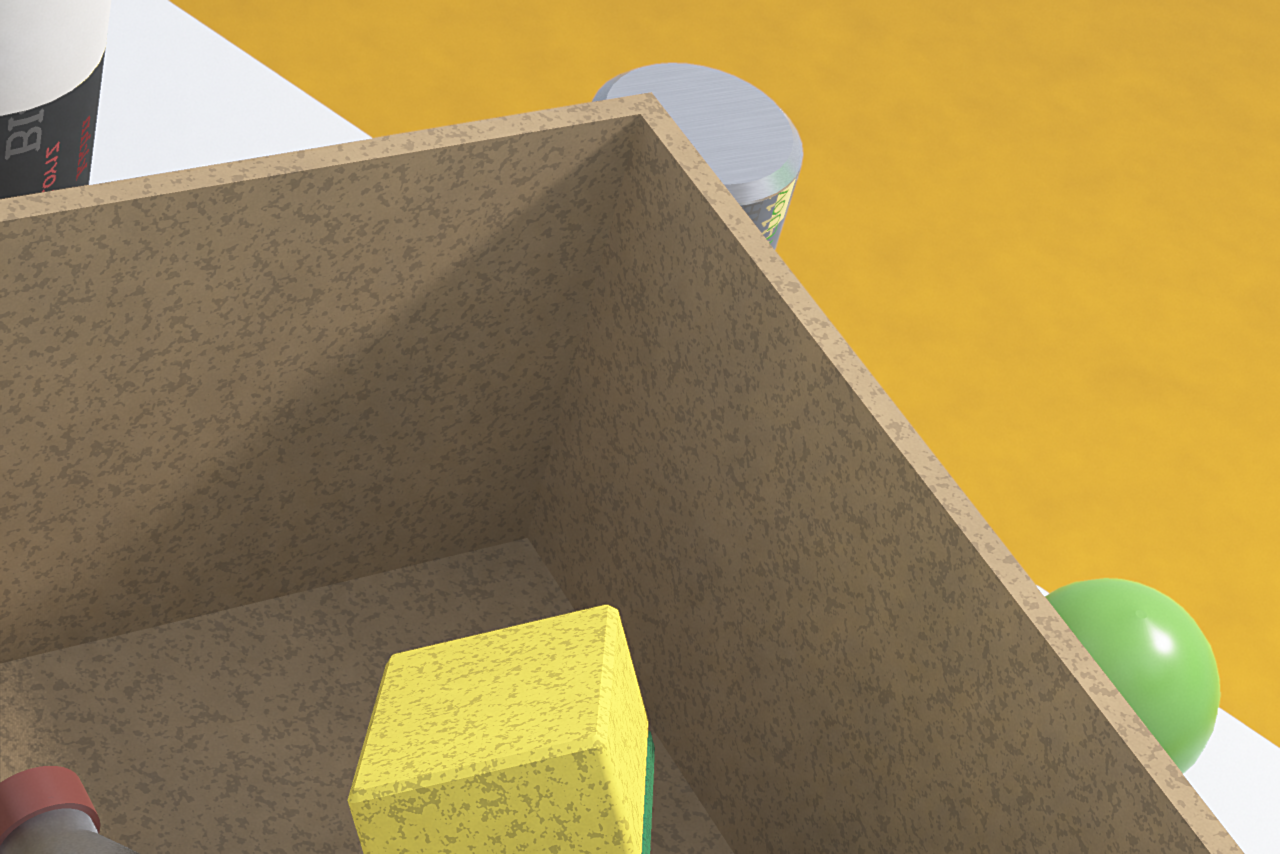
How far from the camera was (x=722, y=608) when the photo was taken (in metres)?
0.881

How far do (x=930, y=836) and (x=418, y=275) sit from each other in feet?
0.681

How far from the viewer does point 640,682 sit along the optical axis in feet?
3.058

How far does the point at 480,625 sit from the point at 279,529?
0.071 m

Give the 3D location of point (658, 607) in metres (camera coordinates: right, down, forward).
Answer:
(0.005, 0.052, 0.914)

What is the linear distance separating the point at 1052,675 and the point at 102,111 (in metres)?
0.473

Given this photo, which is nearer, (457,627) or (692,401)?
(692,401)

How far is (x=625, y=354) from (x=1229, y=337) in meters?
1.751

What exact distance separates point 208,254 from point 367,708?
0.159 metres

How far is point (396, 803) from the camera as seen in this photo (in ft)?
2.300

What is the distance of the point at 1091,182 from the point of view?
106.31 inches

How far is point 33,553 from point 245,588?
77mm

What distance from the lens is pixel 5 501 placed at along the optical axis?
0.851 m

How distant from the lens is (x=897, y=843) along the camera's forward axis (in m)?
0.826

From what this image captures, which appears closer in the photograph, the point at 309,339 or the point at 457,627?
the point at 309,339

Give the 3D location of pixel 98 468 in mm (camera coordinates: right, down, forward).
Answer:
(-147, 11, 860)

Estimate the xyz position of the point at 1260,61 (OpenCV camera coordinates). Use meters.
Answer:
(0.567, -0.334, 2.894)

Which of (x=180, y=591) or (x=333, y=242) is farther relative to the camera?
(x=180, y=591)

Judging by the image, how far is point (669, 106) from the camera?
0.954m

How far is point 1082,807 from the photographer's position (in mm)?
750

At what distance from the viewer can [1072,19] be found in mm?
2878
